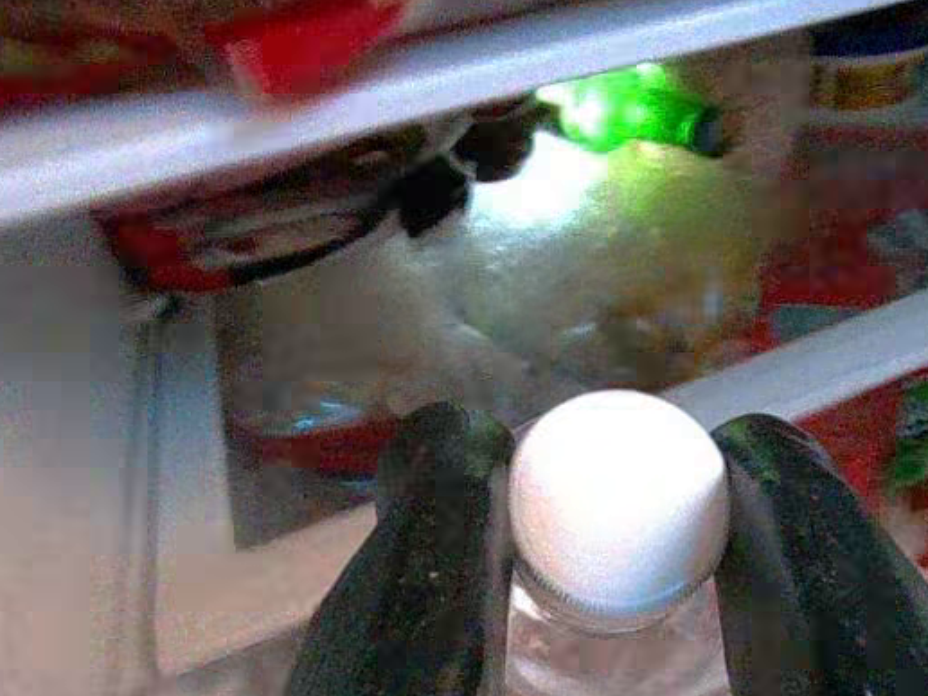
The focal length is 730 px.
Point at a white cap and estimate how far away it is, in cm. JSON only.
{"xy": [619, 504], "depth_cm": 8.7}
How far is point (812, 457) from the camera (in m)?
0.083
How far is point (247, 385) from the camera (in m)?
0.415
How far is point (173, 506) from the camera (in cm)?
27.1
